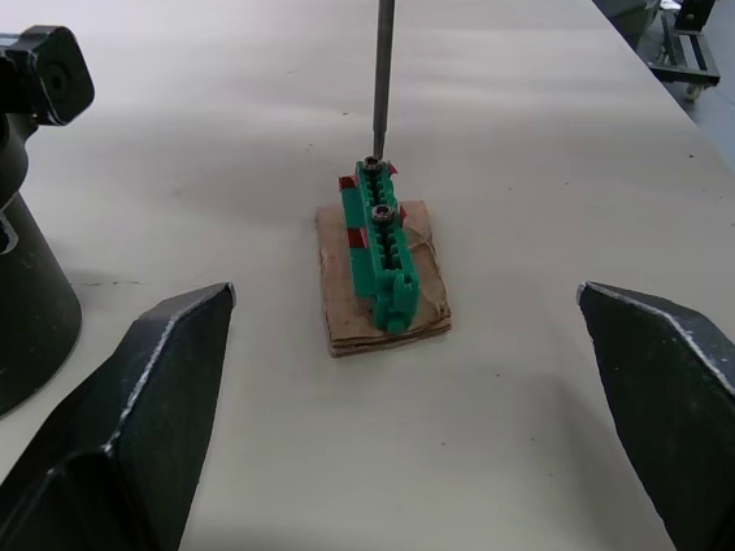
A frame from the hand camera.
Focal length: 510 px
Report the depth value at the surface at (466, 90).
[a] 39.3 centimeters
[b] 20.3 centimeters
[c] 76.3 centimeters
-> b
So how far away from us is the small green block at (383, 237) in this picture?
[a] 11.5 centimeters
[b] 17.7 centimeters
-> a
How much distance separates the camera from the surface at (286, 69)?
[a] 38.6 centimeters
[b] 21.9 centimeters
-> b
the surface at (470, 241) further than 7.5 centimeters from cam
[a] Yes
[b] No
-> a
How far off is the surface at (216, 503) from whoever took this picture?
[a] 13.0 centimeters
[b] 8.8 centimeters
[c] 5.9 centimeters
[d] 19.2 centimeters
-> b
How far from the camera would you say the surface at (39, 83) is?
[a] 7.3 centimeters
[b] 3.5 centimeters
-> a
What distance separates the surface at (421, 426) from the surface at (39, 83)?
[a] 12.9 centimeters
[b] 8.4 centimeters
-> b
